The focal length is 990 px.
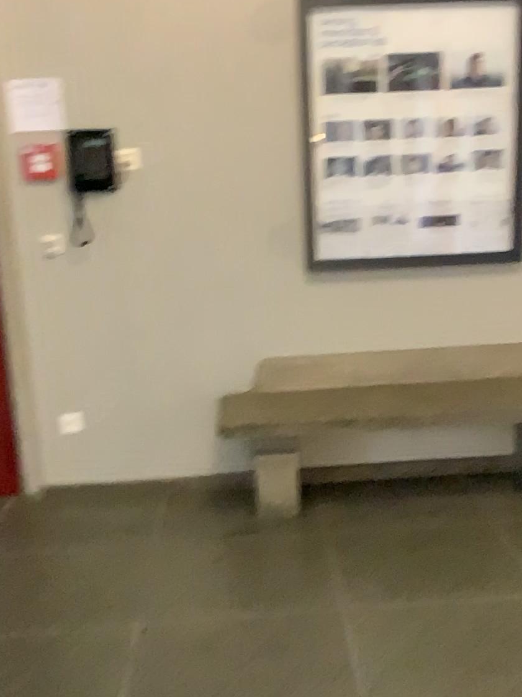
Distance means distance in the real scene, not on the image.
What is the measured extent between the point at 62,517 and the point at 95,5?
7.03ft

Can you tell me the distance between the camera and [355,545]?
3890 mm

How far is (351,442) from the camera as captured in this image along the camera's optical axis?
14.2 ft

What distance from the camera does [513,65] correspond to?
423 cm

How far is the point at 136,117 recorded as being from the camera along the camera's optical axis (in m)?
4.25

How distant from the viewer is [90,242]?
14.3ft

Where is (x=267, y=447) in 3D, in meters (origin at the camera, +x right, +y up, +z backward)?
(0.03, -0.42, -4.16)

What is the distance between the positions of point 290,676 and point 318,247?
203 cm

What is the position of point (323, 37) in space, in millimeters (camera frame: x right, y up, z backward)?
(259, 1286, -4177)

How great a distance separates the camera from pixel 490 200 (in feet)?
14.3

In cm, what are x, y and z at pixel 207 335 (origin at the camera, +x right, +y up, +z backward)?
(-24, 6, -444)

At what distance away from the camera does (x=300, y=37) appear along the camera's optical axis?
4.19 meters

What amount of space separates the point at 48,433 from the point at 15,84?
4.91 ft

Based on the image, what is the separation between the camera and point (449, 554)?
12.3 ft

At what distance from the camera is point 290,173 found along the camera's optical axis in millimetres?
4311
